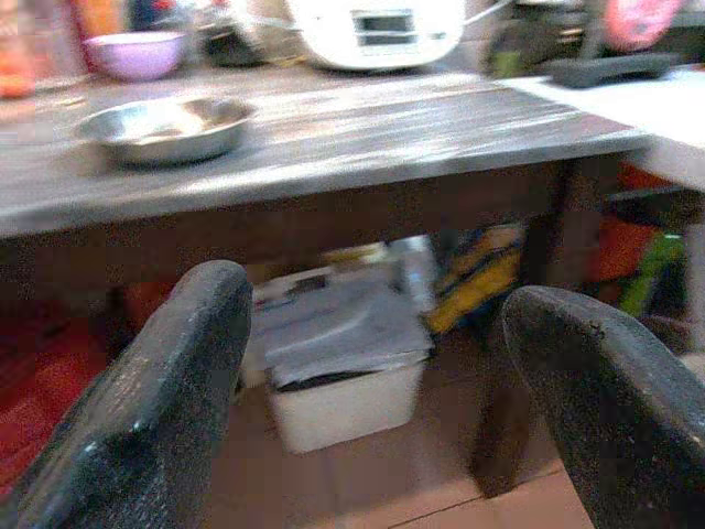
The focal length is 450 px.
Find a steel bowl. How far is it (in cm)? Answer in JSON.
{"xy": [160, 120], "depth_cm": 46.7}
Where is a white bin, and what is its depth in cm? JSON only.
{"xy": [324, 416], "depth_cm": 91.7}
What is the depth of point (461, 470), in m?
0.933
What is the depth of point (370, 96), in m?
0.630
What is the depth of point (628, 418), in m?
0.066
